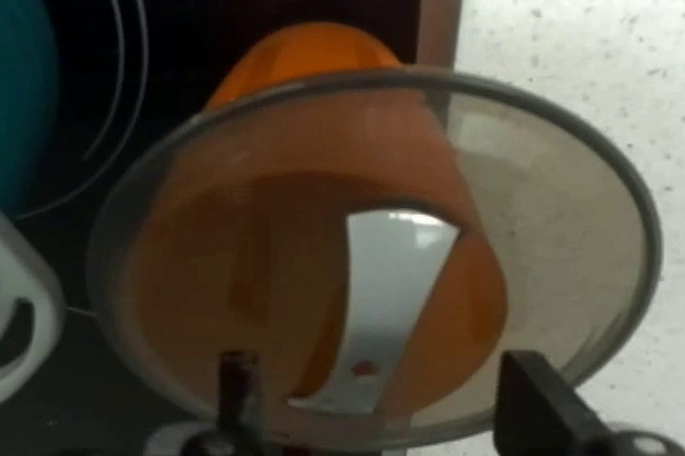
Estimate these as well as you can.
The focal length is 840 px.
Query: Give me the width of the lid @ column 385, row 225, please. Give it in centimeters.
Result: about 10.9 cm
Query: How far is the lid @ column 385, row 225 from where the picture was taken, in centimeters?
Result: about 14.5 cm
